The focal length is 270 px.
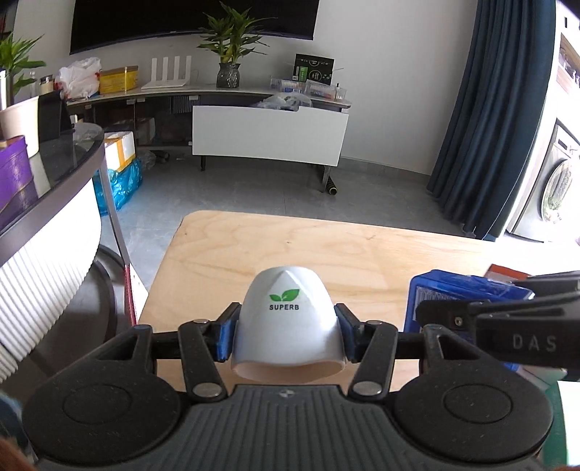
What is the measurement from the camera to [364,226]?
13.84 inches

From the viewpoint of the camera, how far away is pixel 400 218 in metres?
1.195

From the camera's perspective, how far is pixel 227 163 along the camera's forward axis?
1360mm

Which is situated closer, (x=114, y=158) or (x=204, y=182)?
(x=114, y=158)

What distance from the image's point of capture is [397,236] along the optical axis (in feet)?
1.138

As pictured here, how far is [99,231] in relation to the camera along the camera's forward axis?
461mm

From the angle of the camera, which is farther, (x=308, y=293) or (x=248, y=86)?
(x=248, y=86)

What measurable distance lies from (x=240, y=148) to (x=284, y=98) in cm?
26.8

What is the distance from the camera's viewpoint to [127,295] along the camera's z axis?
46.5 cm

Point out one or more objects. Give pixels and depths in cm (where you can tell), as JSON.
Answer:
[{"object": "wooden table", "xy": [326, 250], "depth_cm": 30.2}, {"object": "white TV cabinet", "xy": [268, 134], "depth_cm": 96.6}, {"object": "blue box", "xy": [448, 284]}]

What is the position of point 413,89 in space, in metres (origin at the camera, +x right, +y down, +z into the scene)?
(0.695, -0.889, 1.202)

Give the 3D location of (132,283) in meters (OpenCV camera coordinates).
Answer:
(-0.303, 0.068, 0.460)

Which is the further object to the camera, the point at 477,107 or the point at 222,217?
the point at 477,107

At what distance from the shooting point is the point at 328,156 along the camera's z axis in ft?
3.429

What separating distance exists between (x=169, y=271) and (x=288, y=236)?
139 millimetres

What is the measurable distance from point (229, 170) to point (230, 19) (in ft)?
2.467

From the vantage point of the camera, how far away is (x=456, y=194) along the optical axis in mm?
1180

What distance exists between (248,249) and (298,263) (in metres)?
0.055
